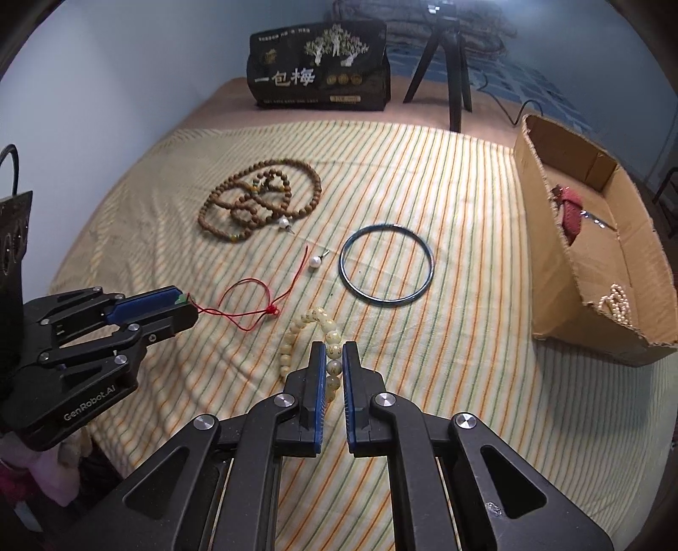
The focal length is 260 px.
The distance from the camera to the cardboard box at column 551, row 237 is 13 cm.
Of the loose pearl at column 315, row 263 and the black bag at column 318, row 76, the one nearer the lens is the loose pearl.
Along the camera's viewing axis, the brown beads at column 258, row 198 is 22 cm out.
Of the spot at pixel column 154, row 194 and the spot at pixel column 161, row 266, nearest the camera position is the spot at pixel column 161, row 266.
